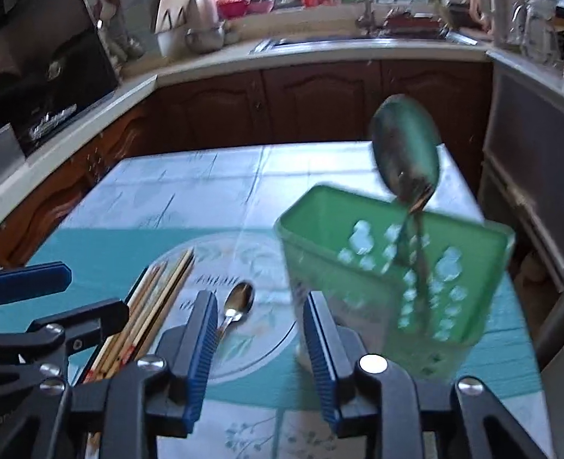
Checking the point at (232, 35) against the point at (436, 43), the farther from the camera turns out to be the point at (232, 35).
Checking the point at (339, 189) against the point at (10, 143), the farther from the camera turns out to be the point at (10, 143).
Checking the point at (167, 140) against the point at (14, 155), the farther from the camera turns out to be the point at (167, 140).
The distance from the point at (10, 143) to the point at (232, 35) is 1.020 meters.
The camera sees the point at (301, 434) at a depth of 0.210 meters.
